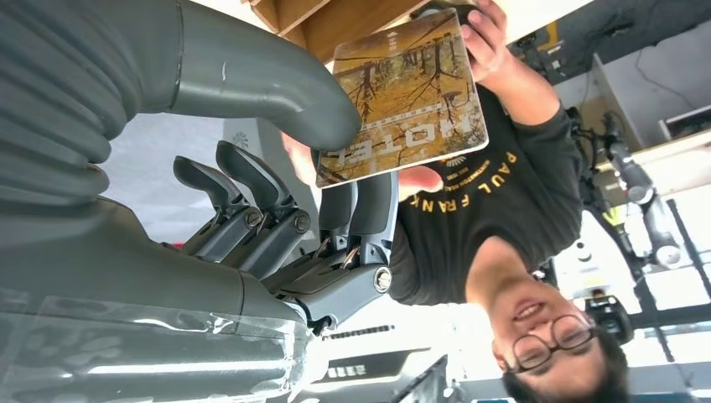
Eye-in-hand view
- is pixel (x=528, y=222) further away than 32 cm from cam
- Yes
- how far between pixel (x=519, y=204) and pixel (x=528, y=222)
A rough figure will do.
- They're about 4 cm apart.
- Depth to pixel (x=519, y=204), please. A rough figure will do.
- That's 66 cm.
